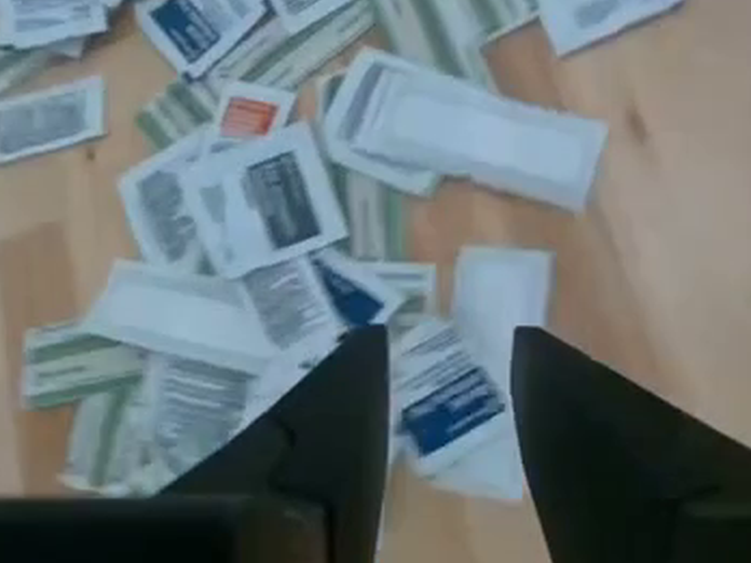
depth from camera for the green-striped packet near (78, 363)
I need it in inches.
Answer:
11.4 in
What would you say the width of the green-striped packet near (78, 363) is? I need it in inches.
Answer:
1.3 in
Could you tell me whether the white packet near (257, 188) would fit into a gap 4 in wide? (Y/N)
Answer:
Y
